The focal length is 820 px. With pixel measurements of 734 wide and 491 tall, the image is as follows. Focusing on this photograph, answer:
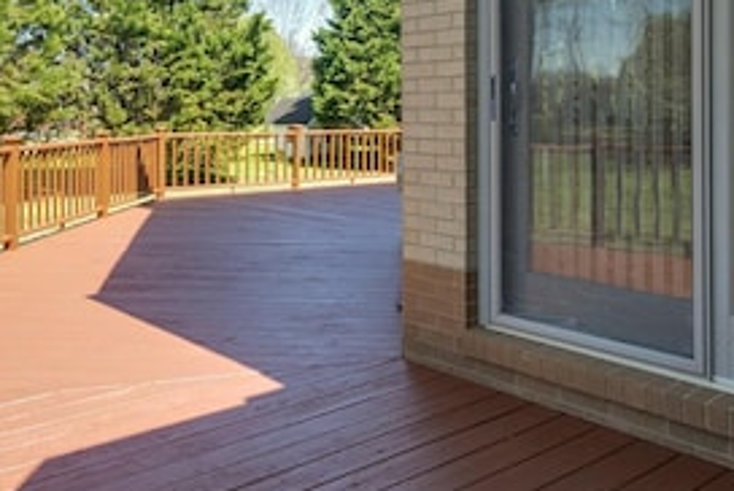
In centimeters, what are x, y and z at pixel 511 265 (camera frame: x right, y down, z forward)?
(54, 6, 324)

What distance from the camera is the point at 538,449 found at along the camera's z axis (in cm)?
271

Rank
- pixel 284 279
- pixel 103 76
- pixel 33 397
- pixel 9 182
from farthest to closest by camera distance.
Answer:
pixel 103 76, pixel 9 182, pixel 284 279, pixel 33 397

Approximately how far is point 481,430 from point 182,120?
54.7ft

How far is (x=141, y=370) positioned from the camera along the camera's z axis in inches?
138

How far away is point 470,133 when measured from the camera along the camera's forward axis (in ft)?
10.4

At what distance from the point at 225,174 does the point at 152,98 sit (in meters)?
7.68

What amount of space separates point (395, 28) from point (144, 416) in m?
18.5

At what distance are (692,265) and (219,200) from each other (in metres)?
7.99

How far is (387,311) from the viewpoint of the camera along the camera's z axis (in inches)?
179

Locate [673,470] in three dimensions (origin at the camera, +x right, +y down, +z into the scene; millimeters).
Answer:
(875, 629, 2580)

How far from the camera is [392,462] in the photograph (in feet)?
8.48

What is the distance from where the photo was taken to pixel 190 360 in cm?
367

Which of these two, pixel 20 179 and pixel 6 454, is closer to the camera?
pixel 6 454

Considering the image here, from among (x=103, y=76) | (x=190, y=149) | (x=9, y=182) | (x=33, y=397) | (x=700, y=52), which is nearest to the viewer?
(x=700, y=52)

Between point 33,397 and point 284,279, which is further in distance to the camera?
point 284,279

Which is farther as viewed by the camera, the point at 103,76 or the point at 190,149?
the point at 103,76

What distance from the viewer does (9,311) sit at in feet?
15.1

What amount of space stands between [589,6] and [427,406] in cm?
153

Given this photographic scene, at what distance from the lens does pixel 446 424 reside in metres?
2.88

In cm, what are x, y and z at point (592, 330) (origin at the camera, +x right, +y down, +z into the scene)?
(78, 28, 302)

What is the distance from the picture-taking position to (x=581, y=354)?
2993mm

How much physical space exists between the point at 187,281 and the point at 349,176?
7.25 metres
